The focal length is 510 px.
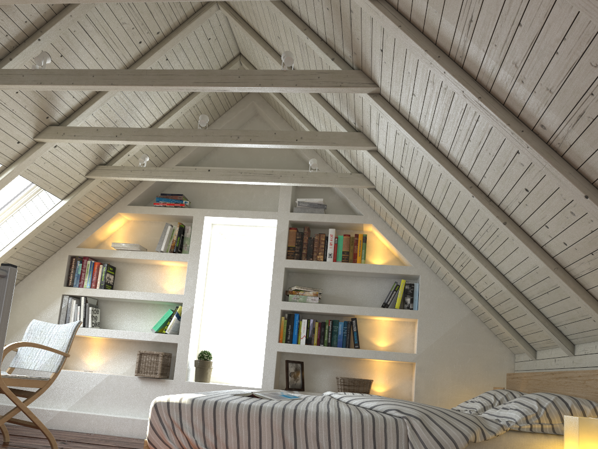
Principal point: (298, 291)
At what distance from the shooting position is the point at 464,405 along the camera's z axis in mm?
3043

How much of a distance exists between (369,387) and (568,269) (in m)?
1.98

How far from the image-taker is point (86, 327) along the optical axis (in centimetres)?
422

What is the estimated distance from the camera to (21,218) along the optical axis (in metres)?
3.83

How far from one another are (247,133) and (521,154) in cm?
169

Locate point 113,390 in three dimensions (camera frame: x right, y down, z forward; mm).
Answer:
(-1453, 779, 4024)

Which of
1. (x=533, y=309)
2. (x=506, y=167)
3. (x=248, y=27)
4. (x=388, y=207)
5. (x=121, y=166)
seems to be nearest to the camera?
(x=506, y=167)

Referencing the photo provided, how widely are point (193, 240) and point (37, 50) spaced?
5.78ft

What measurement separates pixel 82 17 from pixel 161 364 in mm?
2373

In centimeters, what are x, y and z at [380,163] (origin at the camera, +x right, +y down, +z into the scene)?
(46, -72, 292)

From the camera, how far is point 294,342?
394 cm

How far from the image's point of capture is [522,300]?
2.70m

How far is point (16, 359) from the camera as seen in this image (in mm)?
3250

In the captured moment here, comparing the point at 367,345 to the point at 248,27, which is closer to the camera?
the point at 248,27

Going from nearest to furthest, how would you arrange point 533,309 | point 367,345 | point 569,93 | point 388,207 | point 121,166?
point 569,93 → point 533,309 → point 388,207 → point 121,166 → point 367,345

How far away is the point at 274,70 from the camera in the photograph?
2.38m

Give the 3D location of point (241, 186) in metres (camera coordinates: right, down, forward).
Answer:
(-0.49, -0.89, 4.39)

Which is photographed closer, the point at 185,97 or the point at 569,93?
the point at 569,93

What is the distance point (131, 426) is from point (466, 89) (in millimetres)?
3314

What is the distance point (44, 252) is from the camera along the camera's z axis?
4175 mm

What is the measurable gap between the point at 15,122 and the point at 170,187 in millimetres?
1569

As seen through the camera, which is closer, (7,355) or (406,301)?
(406,301)

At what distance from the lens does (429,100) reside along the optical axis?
2019 mm
